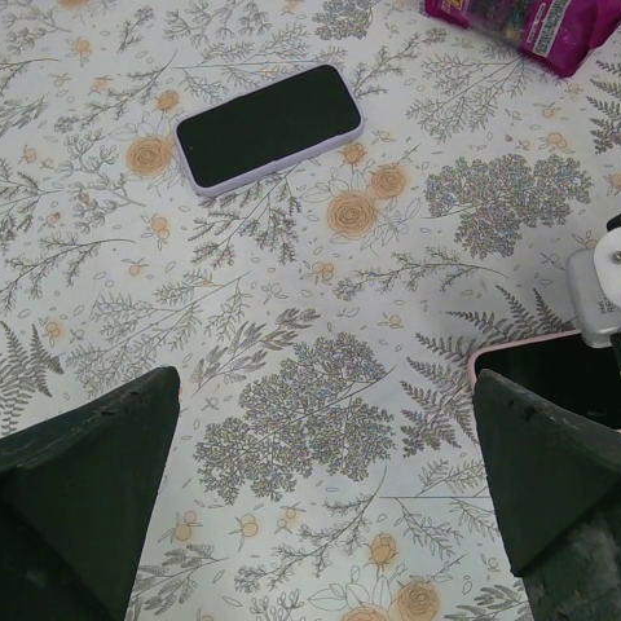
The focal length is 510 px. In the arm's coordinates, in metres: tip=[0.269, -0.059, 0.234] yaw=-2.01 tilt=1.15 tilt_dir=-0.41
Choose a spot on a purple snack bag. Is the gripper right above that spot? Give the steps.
Purple snack bag: at (553, 31)
Spot straight below the gripper: (346, 428)
Offset right in the image ≈ 0.164 m
Offset up in the image ≈ 0.303 m
Image right, in the arm's axes = (cos(yaw), sin(yaw)) = (cos(-2.01), sin(-2.01)) = (-0.425, -0.905)
Image up, in the arm's axes = (-sin(yaw), cos(yaw)) = (0.905, -0.425)
Move = offset right * image right + offset up * image up = 0.164 * (-0.425, -0.905) + 0.303 * (0.905, -0.425) = (0.205, -0.277) m
New position = tip + move = (0.269, -0.059) + (0.205, -0.277) = (0.474, -0.336) m
Distance to move = sqrt(0.205^2 + (-0.277)^2) = 0.345 m
Lined up (within 0.02 m)? 0.345 >= 0.02, so no
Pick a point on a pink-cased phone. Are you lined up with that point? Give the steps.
Pink-cased phone: at (337, 141)
Spot straight below the gripper: (346, 428)
Offset right in the image ≈ -0.009 m
Offset up in the image ≈ 0.230 m
Image right, in the arm's axes = (cos(yaw), sin(yaw)) = (cos(-2.01), sin(-2.01)) = (-0.425, -0.905)
Image up, in the arm's axes = (-sin(yaw), cos(yaw)) = (0.905, -0.425)
Move = offset right * image right + offset up * image up = -0.009 * (-0.425, -0.905) + 0.230 * (0.905, -0.425) = (0.212, -0.090) m
New position = tip + move = (0.269, -0.059) + (0.212, -0.090) = (0.481, -0.149) m
Distance to move = sqrt(0.212^2 + (-0.090)^2) = 0.230 m
Lined up (within 0.02 m)? 0.230 >= 0.02, so no
